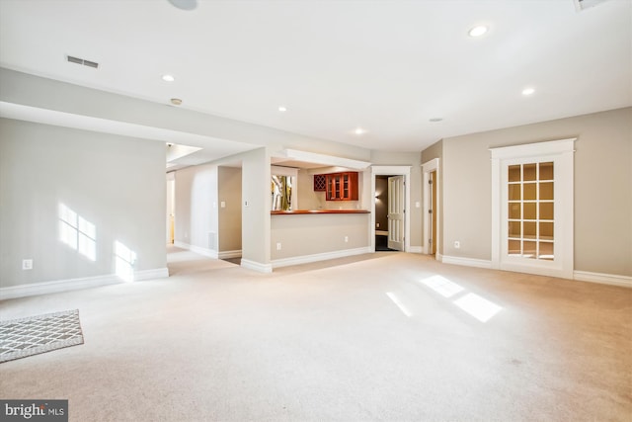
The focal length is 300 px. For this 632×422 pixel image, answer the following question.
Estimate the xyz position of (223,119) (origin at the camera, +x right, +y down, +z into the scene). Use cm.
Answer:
(-139, -138, 450)

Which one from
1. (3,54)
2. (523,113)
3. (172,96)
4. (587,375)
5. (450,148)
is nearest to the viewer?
(587,375)

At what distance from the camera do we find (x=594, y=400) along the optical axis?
1705mm

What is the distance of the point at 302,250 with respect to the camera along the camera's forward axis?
587cm

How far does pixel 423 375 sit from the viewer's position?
1970 millimetres

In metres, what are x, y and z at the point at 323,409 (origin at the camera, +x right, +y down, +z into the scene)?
(0.04, 1.09, 1.64)

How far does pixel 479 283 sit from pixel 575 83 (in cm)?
269

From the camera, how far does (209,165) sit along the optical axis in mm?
6715

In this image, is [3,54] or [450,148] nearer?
[3,54]

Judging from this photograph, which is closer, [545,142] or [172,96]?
[172,96]

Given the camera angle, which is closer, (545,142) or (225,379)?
(225,379)

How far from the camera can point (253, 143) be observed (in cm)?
486

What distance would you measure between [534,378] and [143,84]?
14.4 feet

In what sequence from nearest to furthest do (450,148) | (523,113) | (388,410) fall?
(388,410), (523,113), (450,148)

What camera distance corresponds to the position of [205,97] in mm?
3709

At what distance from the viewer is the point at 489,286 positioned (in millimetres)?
4137

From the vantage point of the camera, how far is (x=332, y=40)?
2.46 m

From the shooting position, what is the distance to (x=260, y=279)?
456cm

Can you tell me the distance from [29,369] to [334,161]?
5122 millimetres

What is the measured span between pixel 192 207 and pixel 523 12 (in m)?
7.17

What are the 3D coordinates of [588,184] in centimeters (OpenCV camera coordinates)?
(399, -39, 438)

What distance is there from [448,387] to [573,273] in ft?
13.3

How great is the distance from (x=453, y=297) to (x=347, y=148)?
152 inches
